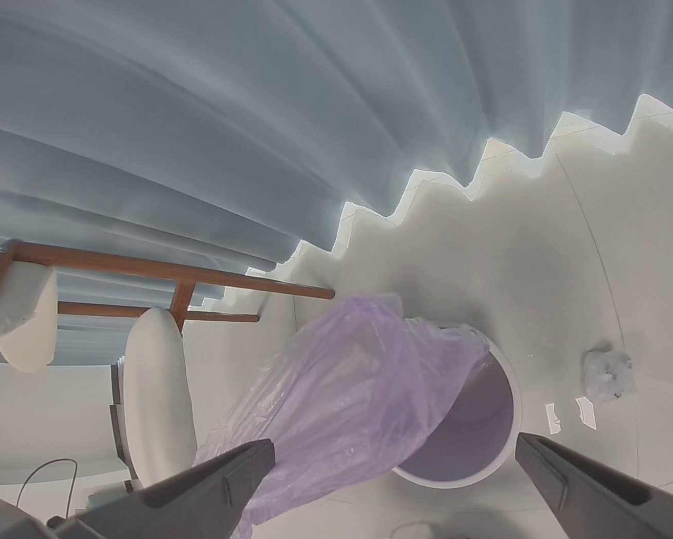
> At what distance from the camera does the surface at (x=221, y=405) appear?
~0.999 meters
> In this picture, how far from the camera is the surface at (x=613, y=256)?
~0.330 meters
> What depth would a depth sensor at the camera report for the surface at (x=251, y=198)?
~0.544 meters
> For this image, determine the depth of the surface at (x=167, y=335).
~0.392 meters
> I need the actual distance from the surface at (x=251, y=198) to the surface at (x=275, y=123), not the on-screen one.
~0.195 meters
> camera to the surface at (x=275, y=123) distance pls
~0.380 meters
> the depth at the surface at (x=560, y=222)?
~0.411 meters
